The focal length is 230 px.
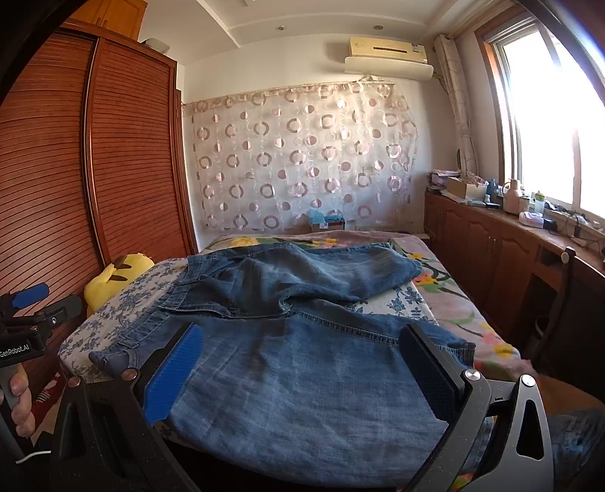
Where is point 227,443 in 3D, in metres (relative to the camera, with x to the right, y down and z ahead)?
(-0.047, 0.119, 0.111)

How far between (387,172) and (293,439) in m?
2.119

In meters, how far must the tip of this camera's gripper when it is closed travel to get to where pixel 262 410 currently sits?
0.077

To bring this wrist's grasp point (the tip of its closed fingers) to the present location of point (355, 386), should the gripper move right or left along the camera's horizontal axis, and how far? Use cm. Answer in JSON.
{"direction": "right", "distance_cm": 4.3}

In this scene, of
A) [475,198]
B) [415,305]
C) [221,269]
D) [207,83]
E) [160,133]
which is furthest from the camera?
[207,83]

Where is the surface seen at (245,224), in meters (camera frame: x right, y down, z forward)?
(-0.520, -0.334, 2.189)

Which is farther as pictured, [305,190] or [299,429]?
[305,190]

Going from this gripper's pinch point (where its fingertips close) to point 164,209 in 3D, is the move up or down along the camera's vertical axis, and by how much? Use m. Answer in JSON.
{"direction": "up", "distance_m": 0.327}

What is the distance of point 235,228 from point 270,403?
2.191m

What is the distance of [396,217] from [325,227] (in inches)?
26.70

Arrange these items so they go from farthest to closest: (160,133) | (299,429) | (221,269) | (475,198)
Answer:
(475,198) → (160,133) → (221,269) → (299,429)

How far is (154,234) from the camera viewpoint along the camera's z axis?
3.559 feet

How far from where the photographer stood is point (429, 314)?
245 millimetres

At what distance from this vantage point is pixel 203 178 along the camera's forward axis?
206.0cm

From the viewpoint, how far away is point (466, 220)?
1.336 m

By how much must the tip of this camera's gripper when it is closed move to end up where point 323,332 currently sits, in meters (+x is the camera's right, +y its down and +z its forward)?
(0.022, 0.035, 0.089)

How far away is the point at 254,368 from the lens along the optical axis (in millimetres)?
179

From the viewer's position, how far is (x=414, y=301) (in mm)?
272

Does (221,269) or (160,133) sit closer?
(221,269)

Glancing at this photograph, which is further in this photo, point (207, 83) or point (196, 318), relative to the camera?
point (207, 83)

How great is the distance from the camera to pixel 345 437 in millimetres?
119

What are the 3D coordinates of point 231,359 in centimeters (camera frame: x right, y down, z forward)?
(-6.1, 9.0, 19.0)

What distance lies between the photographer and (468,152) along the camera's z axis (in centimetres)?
141.6

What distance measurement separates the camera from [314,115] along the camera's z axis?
179.6 cm

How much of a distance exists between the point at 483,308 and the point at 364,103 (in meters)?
1.896

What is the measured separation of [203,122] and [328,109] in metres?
1.206

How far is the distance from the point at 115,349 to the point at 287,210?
199.5 cm
